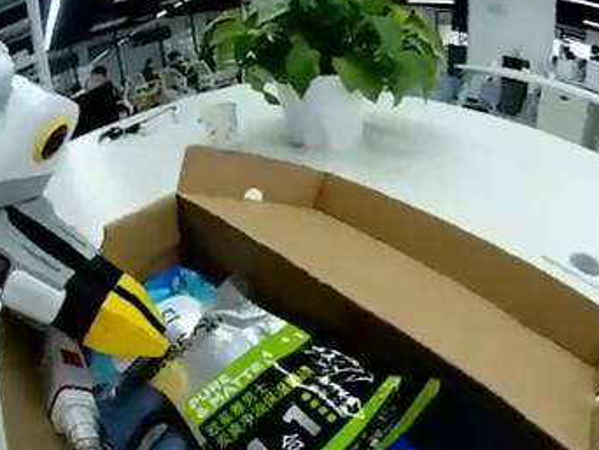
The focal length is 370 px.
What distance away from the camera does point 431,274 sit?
0.26 m

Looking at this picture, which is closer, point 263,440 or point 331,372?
point 263,440

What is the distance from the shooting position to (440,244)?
0.897 ft

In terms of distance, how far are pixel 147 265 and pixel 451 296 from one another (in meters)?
0.22

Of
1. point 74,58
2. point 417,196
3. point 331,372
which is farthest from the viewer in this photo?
point 74,58

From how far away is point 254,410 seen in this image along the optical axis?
134 millimetres

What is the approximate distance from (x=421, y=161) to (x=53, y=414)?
1.779 ft

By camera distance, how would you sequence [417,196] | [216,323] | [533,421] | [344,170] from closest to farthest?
[533,421] < [216,323] < [417,196] < [344,170]

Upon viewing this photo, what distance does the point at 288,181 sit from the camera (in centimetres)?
34.5

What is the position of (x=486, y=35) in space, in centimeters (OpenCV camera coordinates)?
(247.6, -282.9, 427.0)

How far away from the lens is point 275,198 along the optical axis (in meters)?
0.34

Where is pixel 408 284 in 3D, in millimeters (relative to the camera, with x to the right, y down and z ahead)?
(65, 34, 213)

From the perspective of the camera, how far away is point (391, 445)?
125 millimetres

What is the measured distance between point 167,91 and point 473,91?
4.26 meters

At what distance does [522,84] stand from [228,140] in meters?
4.50

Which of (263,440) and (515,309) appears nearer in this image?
(263,440)

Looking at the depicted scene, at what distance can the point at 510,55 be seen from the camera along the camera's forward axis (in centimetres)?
416.7

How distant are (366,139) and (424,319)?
1.808 feet

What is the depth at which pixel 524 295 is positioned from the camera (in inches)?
8.70

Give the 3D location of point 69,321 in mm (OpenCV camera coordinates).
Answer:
(-113, 40, 152)

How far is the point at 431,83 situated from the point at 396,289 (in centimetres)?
44.1

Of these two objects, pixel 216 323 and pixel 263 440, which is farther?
pixel 216 323

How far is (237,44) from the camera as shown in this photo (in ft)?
1.75
